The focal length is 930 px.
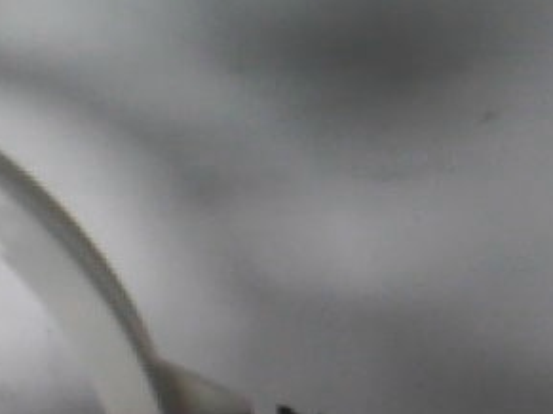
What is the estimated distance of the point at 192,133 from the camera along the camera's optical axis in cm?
16.0

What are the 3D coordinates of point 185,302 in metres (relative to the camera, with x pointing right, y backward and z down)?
(-0.016, -0.163, 0.017)

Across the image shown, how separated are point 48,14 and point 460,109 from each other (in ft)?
0.23

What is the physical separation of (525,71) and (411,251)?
36 millimetres

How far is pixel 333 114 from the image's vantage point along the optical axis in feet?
0.53

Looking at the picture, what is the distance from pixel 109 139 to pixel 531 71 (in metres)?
0.07

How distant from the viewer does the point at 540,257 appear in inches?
6.57

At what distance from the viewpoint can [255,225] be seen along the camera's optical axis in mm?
163

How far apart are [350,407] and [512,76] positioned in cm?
6.3

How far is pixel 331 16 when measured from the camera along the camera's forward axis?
0.526 ft

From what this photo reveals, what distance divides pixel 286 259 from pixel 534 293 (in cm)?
4.4

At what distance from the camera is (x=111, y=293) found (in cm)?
10.6

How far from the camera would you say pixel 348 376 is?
167 mm

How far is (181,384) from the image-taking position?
11.0 centimetres

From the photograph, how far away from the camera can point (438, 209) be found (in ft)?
0.54

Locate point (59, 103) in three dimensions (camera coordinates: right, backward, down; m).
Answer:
(-0.037, -0.158, -0.018)

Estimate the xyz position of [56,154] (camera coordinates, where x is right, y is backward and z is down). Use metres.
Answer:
(-0.038, -0.159, -0.009)

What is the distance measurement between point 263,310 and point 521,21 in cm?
6.5
